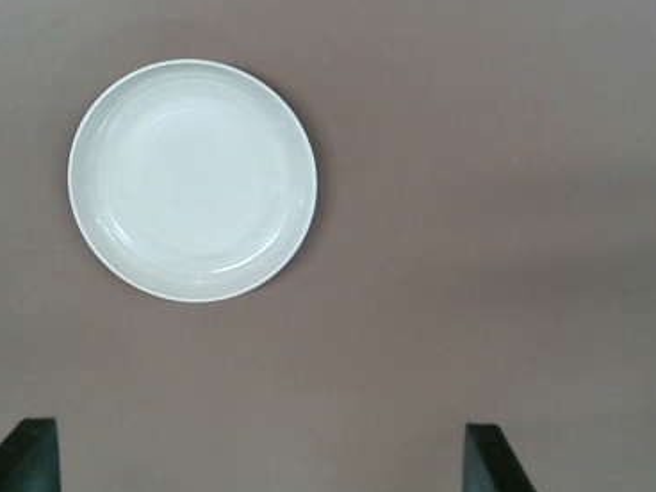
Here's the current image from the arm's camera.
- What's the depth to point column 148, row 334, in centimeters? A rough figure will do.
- 61 cm
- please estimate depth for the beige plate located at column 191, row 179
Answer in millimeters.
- 564 mm
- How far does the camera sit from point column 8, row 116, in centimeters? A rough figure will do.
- 55 cm
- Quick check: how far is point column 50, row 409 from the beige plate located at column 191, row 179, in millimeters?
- 252 mm
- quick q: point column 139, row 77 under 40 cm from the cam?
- no
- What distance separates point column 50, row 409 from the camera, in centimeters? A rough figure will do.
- 63 cm
